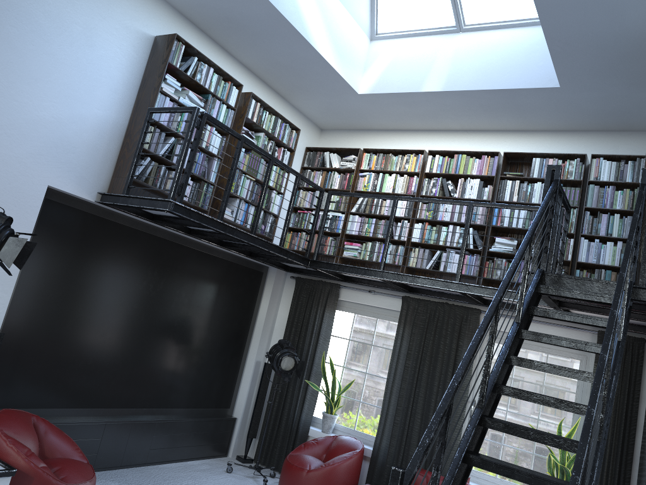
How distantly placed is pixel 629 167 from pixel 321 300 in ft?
12.4

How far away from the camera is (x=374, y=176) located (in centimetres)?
707

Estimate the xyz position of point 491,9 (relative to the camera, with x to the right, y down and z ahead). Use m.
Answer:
(1.75, -2.19, 5.82)

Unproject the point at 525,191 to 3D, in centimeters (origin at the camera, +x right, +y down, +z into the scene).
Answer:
(220, -32, 607)

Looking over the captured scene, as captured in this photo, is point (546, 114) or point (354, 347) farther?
point (354, 347)

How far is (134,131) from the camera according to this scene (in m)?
5.17

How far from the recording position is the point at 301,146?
7.65 meters

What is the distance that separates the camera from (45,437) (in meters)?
4.25

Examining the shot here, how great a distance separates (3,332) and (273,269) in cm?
350

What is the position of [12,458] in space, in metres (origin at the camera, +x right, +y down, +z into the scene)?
(-2.04, 1.57, 3.67)

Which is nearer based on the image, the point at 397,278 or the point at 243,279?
the point at 397,278

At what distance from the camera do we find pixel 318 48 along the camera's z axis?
5.79 meters

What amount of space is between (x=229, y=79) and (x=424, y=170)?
8.20 feet

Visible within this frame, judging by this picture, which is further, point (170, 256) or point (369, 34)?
point (369, 34)

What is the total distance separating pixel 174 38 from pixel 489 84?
10.4ft

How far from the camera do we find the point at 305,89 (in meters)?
6.79

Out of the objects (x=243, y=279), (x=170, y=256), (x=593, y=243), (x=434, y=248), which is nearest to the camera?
(x=593, y=243)

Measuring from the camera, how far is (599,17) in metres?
4.27

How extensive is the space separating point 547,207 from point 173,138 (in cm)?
344

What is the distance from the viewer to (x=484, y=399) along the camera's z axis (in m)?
2.94

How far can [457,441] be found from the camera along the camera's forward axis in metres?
5.88

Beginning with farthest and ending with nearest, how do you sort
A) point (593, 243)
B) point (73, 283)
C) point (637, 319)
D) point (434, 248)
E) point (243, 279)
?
point (243, 279)
point (434, 248)
point (593, 243)
point (73, 283)
point (637, 319)

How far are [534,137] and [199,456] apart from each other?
539 cm
